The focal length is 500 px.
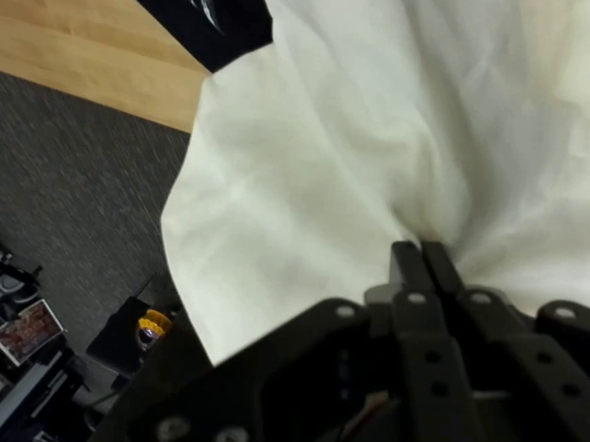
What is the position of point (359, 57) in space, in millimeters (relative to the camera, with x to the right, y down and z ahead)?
(24, -62, 188)

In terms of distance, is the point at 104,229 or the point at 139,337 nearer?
the point at 139,337

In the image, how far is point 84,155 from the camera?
9.209ft

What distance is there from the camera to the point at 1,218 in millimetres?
4149

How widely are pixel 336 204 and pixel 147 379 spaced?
2240 millimetres

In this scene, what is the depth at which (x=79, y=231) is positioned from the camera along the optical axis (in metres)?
3.623

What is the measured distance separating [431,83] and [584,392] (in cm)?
12.5

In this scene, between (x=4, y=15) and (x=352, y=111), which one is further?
(x=4, y=15)

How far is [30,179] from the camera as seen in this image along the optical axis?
3.380 meters

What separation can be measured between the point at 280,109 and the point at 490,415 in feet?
0.470

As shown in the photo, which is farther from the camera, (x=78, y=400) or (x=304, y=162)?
(x=78, y=400)

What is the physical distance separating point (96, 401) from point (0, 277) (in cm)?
256.9

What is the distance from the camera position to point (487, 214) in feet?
0.550

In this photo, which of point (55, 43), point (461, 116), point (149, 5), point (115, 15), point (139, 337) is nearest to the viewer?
point (461, 116)

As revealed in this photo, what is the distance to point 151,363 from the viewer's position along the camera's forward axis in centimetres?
227.4

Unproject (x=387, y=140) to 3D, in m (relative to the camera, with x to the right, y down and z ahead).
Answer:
(0.034, -0.030, 0.181)

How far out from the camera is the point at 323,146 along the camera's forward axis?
0.625 feet

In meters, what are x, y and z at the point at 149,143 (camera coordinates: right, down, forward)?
(-0.685, -0.369, 2.431)

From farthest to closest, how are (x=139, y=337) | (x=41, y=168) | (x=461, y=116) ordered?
(x=41, y=168) > (x=139, y=337) > (x=461, y=116)

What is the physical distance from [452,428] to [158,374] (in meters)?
2.339

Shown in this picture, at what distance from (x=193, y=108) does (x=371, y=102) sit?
17.05 inches

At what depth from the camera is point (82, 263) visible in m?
4.069

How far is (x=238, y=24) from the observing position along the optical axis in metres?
0.419
